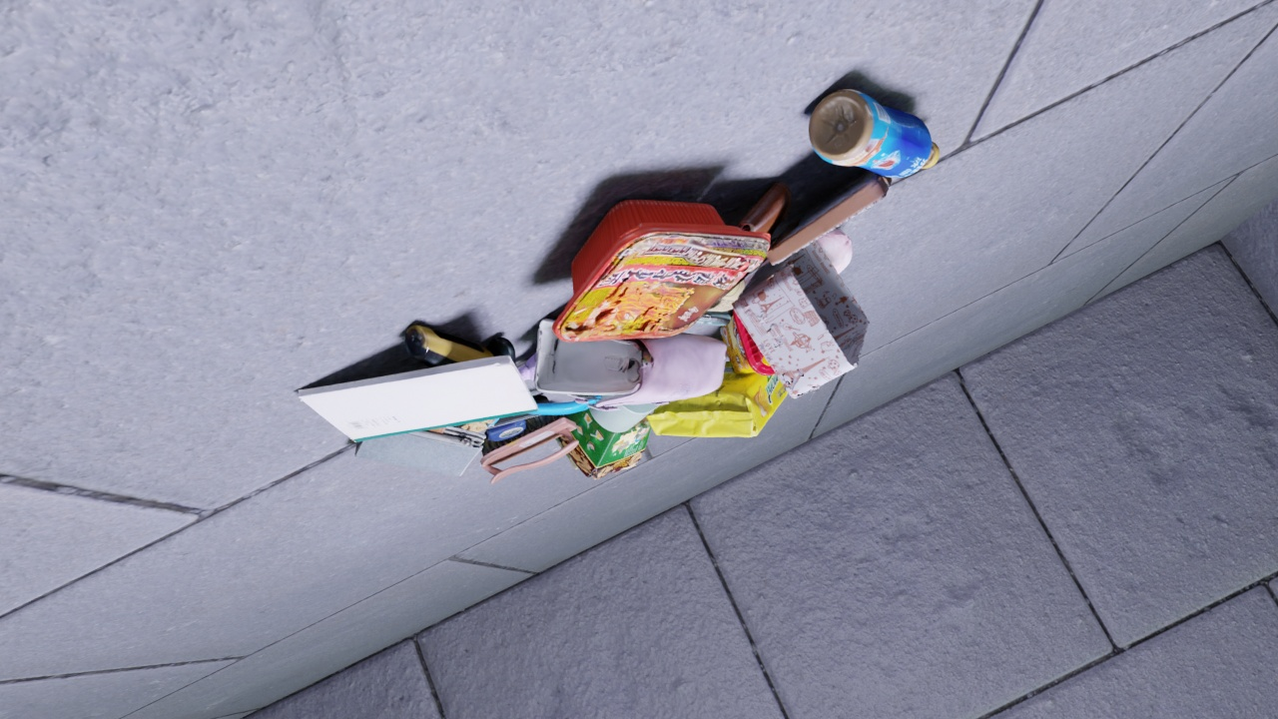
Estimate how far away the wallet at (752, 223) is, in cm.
94.3
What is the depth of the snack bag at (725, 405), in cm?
137.0
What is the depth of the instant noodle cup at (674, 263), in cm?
87.2
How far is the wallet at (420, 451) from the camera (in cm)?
107.1
